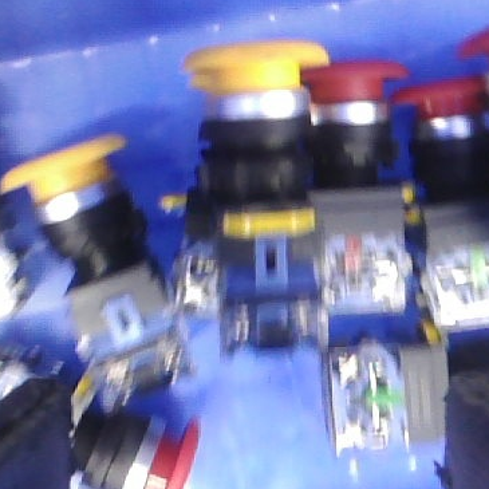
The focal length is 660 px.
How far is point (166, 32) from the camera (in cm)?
22.4
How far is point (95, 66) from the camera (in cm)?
22.4
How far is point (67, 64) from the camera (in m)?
0.223
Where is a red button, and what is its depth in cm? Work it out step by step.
Location: (354, 81)
Endpoints: (354, 60), (356, 100)
Size in the image = √((356 - 354)² + (100 - 60)²) = 40 px
True size ≈ 1.2 cm
Distance from the camera = focal length × true size / size in the image = 660 × 1.2 / 40 = 19.8 cm
